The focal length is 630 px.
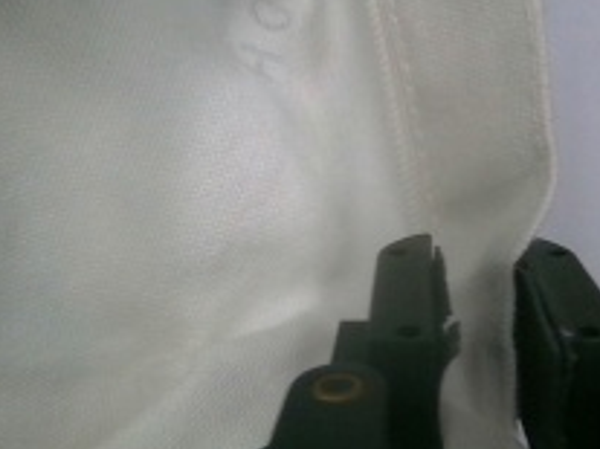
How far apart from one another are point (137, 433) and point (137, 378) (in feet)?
0.045

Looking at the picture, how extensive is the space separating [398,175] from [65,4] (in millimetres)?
83

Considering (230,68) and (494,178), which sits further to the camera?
(230,68)

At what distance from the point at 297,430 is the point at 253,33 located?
0.126 metres

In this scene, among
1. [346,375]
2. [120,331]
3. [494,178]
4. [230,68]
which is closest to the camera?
[346,375]

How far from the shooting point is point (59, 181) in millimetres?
139

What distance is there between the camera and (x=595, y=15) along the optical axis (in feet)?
0.645

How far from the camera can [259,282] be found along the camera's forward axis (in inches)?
5.82

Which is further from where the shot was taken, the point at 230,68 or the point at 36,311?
the point at 230,68

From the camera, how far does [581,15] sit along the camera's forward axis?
0.196 metres

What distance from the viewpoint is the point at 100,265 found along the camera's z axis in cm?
13.8

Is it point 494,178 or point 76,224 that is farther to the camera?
point 76,224

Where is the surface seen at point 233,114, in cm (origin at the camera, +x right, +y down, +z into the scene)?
(-1.6, -2.7, 16.1)

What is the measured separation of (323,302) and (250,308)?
17mm

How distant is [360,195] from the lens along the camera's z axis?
0.149 m

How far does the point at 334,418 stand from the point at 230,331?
0.259ft

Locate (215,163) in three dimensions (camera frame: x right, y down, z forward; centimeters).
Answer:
(-1.9, -1.4, 15.4)

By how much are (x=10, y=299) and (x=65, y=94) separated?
1.82 inches

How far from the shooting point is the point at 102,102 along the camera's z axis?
0.490 ft

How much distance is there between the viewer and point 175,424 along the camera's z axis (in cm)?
12.4

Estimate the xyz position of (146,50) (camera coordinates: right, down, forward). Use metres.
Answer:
(-0.036, -0.041, 0.159)

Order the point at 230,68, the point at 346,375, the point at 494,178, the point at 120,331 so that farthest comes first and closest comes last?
the point at 230,68
the point at 120,331
the point at 494,178
the point at 346,375

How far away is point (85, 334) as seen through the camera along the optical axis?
0.438ft
